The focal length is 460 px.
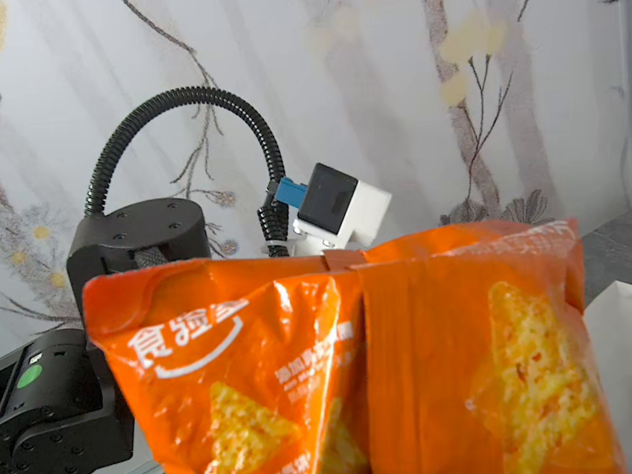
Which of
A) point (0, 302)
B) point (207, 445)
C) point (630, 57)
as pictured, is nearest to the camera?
point (207, 445)

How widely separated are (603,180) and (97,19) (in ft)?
2.36

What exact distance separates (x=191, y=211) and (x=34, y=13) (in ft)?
1.14

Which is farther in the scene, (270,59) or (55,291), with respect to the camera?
(55,291)

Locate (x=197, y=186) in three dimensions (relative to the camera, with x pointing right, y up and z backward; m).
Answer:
(-0.147, 0.057, -0.570)

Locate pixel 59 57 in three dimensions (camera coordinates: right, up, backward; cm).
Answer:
(-26.6, 17.3, -48.0)

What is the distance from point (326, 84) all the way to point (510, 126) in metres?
0.27

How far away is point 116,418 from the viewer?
0.24 metres

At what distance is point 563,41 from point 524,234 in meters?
0.63

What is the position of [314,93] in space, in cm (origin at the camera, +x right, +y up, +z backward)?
(-0.2, 16.0, -56.3)

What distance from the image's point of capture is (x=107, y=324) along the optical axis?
9.3 centimetres

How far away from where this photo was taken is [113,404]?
0.800 ft

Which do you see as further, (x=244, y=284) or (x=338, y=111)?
(x=338, y=111)

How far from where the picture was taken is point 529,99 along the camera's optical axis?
64.0cm

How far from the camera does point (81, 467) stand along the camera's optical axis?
0.810 ft

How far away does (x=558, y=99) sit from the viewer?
0.65 meters

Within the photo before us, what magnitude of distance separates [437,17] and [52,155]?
0.47m

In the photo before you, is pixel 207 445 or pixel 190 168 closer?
pixel 207 445

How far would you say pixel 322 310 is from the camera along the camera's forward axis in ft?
0.30

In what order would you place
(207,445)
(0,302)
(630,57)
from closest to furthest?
(207,445) → (0,302) → (630,57)

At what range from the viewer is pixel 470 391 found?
0.09m

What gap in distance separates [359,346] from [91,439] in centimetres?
21.7

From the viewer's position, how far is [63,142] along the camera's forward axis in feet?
1.68
